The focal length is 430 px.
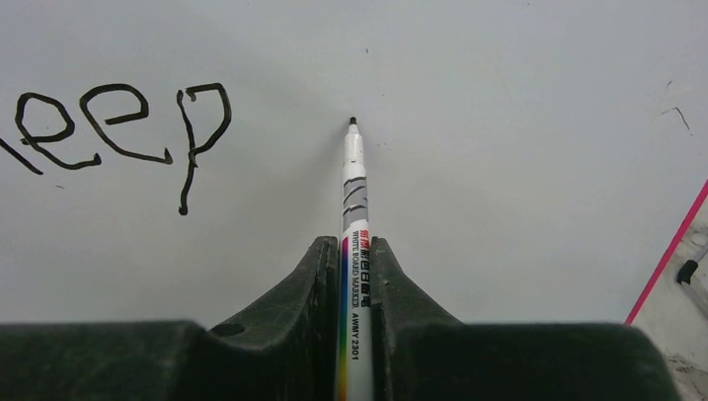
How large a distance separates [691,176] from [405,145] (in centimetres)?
17.6

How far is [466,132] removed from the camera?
0.21 m

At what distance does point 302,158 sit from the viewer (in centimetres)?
20.4

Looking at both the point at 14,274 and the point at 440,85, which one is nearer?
the point at 440,85

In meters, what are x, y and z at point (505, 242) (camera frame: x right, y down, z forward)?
(0.089, 0.025, 0.248)

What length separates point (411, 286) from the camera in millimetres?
98

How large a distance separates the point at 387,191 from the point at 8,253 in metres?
0.19

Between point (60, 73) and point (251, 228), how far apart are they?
0.341 feet

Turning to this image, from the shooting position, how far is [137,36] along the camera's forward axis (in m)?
0.17

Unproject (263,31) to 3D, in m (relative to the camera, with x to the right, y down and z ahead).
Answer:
(-0.036, -0.068, 0.171)

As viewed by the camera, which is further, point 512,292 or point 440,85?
point 512,292

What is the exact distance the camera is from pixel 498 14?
17.7 cm

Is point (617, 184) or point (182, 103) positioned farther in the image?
point (617, 184)

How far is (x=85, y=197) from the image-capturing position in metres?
0.20

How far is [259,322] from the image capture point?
0.08 metres

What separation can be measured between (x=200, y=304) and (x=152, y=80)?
130 millimetres

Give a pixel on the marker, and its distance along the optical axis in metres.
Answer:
(354,200), 0.155 metres

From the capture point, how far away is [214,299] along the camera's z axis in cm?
24.7
